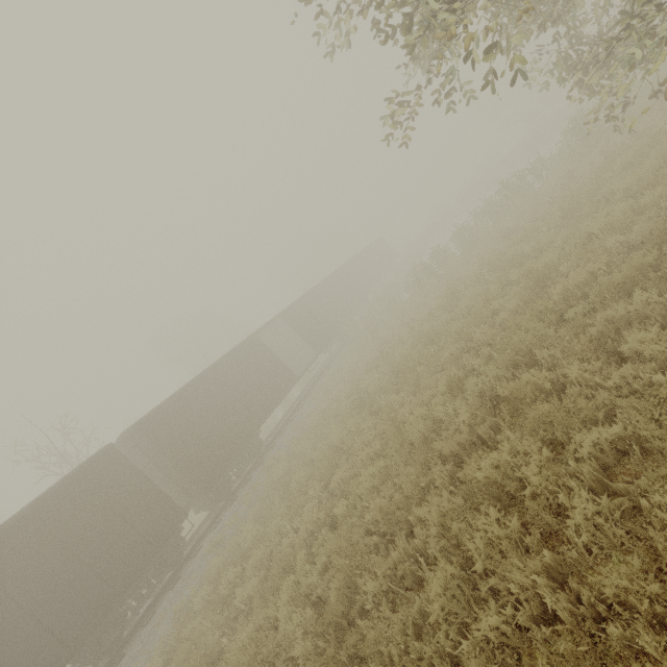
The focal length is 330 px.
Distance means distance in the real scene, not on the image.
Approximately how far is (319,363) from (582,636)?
25838 mm

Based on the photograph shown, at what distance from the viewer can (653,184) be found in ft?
24.0

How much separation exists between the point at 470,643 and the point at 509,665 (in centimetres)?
33

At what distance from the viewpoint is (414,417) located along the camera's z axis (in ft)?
25.0

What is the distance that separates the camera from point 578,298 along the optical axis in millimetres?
6375

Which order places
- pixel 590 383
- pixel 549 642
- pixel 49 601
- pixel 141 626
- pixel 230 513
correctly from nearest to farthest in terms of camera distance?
pixel 549 642, pixel 590 383, pixel 49 601, pixel 141 626, pixel 230 513

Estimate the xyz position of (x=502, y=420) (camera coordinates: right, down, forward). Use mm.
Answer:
(2950, 1516, 5809)

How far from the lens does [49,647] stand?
8164mm

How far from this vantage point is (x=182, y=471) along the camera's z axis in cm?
1234

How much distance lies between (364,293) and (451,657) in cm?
2823

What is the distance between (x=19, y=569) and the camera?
8.57m

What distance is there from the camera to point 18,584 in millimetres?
8422

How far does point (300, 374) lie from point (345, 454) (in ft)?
31.9

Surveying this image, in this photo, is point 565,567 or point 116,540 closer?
point 565,567

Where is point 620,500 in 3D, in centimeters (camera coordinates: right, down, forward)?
(276, 161, 321)

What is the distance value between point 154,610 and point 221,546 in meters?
2.65

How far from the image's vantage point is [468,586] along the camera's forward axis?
3816mm

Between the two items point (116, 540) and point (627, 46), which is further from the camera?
point (116, 540)

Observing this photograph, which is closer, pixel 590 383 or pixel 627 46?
pixel 590 383

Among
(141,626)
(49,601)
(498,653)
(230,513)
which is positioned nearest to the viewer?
(498,653)

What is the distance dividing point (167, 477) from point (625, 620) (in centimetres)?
1407

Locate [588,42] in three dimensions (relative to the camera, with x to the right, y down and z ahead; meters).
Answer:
(6.20, -7.09, 8.12)

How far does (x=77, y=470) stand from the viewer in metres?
10.4
